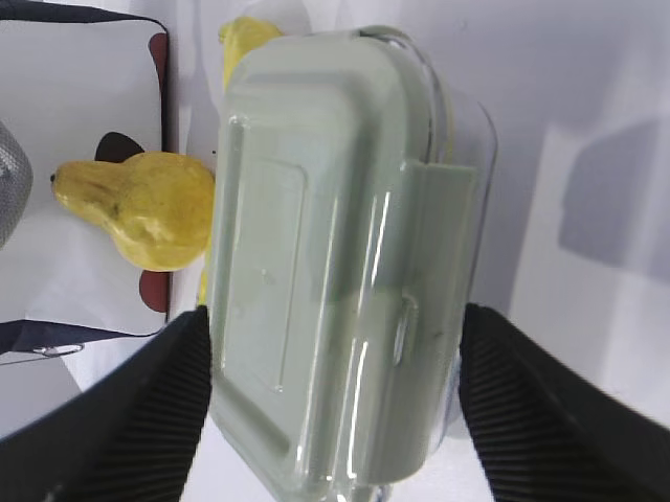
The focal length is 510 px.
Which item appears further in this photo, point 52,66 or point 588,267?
point 52,66

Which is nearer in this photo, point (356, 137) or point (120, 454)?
point (120, 454)

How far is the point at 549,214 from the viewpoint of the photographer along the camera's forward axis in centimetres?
15.2

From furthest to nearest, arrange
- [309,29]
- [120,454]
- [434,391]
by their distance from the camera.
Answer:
[309,29] → [434,391] → [120,454]

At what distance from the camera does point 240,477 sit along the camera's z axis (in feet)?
1.013

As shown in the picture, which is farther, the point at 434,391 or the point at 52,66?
the point at 52,66

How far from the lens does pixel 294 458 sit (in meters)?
0.148

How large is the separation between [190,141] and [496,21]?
248 millimetres

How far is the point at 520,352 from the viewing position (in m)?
0.093

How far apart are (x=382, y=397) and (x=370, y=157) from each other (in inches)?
2.41

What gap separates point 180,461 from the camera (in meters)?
0.099

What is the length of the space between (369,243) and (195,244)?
0.632 feet

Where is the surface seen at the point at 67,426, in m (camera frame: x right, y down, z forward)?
(-0.038, 0.027, 0.073)

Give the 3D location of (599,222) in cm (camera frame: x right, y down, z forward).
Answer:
(7.1, -0.3, 14.1)

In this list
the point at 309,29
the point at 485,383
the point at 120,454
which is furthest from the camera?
the point at 309,29

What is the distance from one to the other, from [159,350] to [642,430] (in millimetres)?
78

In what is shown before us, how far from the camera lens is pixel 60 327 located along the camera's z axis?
36.2 centimetres

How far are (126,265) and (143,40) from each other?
0.526 feet

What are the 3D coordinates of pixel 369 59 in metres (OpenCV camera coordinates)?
(0.008, -0.044, 0.130)

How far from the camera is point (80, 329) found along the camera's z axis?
14.44 inches

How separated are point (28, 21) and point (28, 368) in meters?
1.024

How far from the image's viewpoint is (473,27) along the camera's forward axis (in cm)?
17.1

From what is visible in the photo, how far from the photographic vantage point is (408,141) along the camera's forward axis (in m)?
0.121
